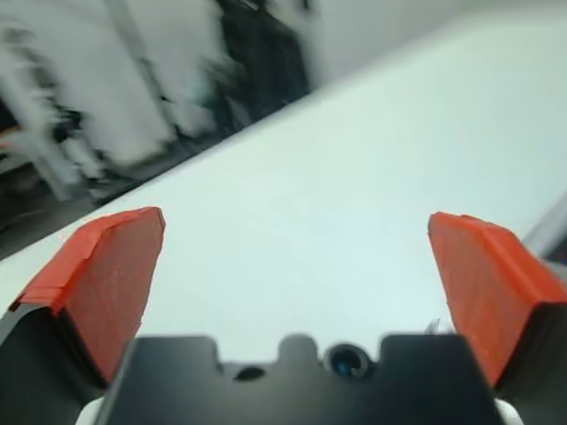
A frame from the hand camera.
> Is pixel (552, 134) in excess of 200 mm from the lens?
Yes
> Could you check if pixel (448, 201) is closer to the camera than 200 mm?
No
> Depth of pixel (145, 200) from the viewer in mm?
About 587 mm from the camera.
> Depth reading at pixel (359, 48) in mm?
Approximately 2779 mm.
